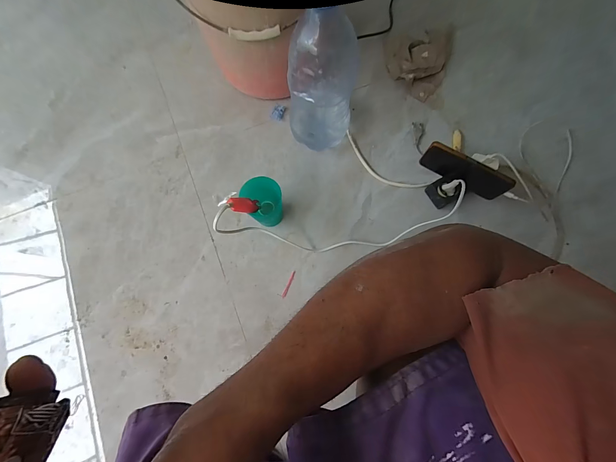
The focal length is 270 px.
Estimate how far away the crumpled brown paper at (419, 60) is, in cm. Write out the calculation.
Endpoints: (425, 31), (425, 102)
True span ≈ 17.7 cm
Apparent span = 102 − 31 = 71 px
Distance = focal length × true span ÷ apparent span = 270 × 17.7 ÷ 71 = 67.3 cm
